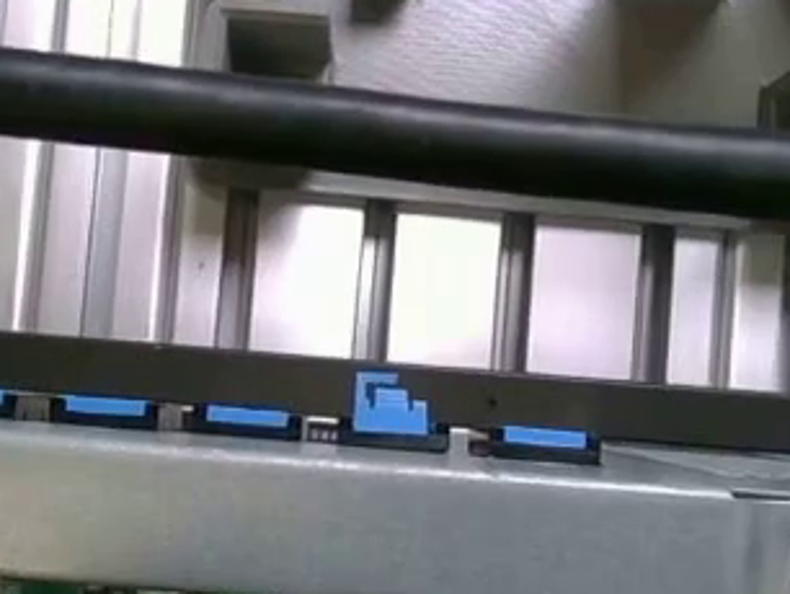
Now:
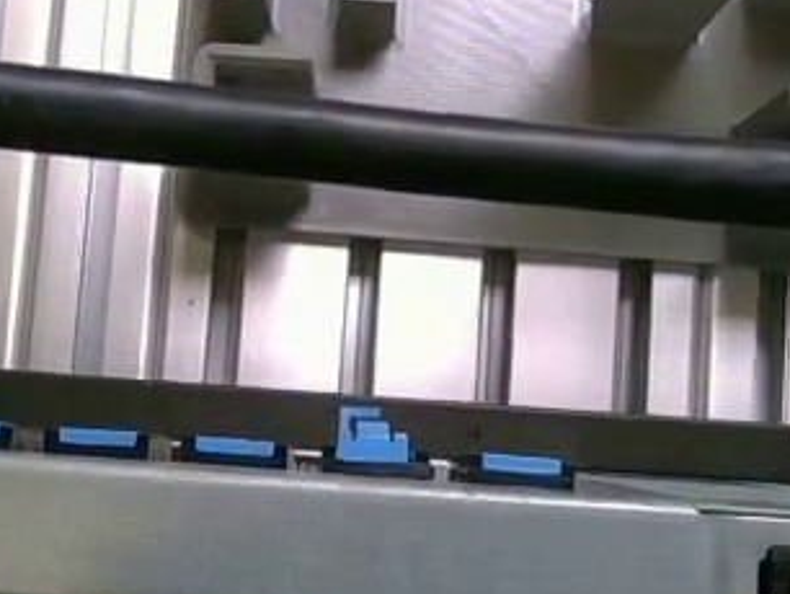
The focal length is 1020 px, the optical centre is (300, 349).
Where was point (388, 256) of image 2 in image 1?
[404, 218]
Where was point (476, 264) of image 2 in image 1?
[495, 227]
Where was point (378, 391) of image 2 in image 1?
[392, 355]
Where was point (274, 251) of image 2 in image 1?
[288, 212]
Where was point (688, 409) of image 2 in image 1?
[709, 377]
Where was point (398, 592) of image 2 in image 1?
[417, 576]
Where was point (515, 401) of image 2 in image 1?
[532, 367]
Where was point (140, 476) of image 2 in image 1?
[150, 452]
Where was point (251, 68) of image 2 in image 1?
[266, 22]
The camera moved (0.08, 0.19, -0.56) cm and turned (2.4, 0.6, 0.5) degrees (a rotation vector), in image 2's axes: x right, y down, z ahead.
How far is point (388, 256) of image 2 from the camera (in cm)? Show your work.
Match in image 1: (404, 218)
Lens distortion: small
With the camera's turn undone = (404, 218) rotated by (-2.4, -0.6, -0.5) degrees = (392, 260)
Parallax in x = 392 − 388 = 4 px, too small to triangulate
Depth by eye ≈ 29.8 cm
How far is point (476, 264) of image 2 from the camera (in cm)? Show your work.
Match in image 1: (495, 227)
Lens distortion: small
With the camera's turn undone = (495, 227) rotated by (-2.4, -0.6, -0.5) degrees = (482, 269)
Parallax in x = 482 − 476 = 6 px, too small to triangulate
Depth by eye ≈ 29.8 cm
